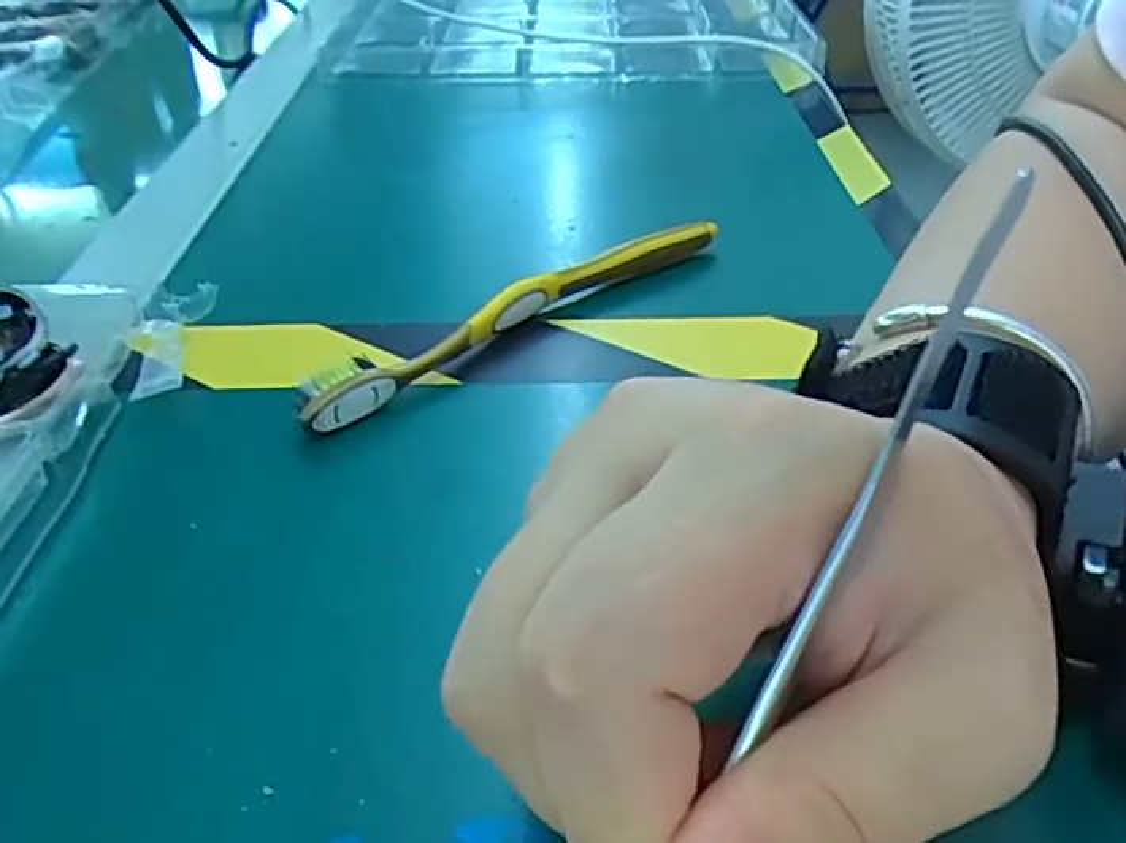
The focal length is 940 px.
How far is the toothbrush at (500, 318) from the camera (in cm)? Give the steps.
Opposite edges: (298, 420), (708, 221)
Actual size across the view ≈ 15.7 cm
Size in the image = √((708 - 298)² + (420 - 221)²) = 456 px
Depth = focal length · actual size / size in the image = 940 · 15.7 / 456 = 32.4 cm
